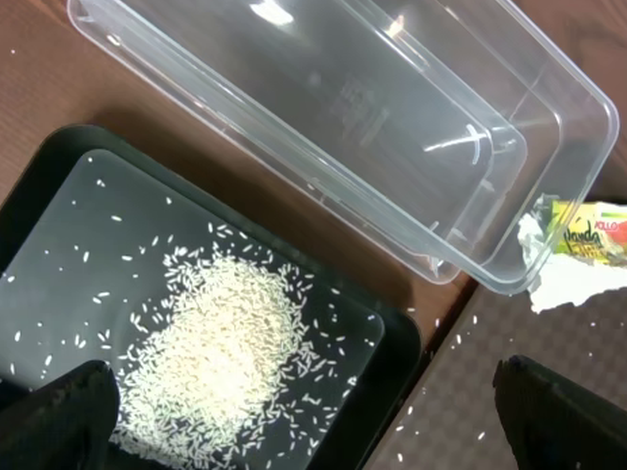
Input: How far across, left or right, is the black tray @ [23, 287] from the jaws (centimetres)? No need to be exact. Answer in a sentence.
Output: Compared with the fingertips, the black tray sits off to the side by 17 cm left.
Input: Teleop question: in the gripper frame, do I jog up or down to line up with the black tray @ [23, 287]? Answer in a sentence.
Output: For pointing at the black tray @ [23, 287], the required vertical shift in the gripper frame is down.
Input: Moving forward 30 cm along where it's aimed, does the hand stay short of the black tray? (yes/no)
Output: no
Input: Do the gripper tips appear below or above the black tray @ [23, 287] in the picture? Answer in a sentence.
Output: The gripper tips appear below the black tray @ [23, 287] in the picture.
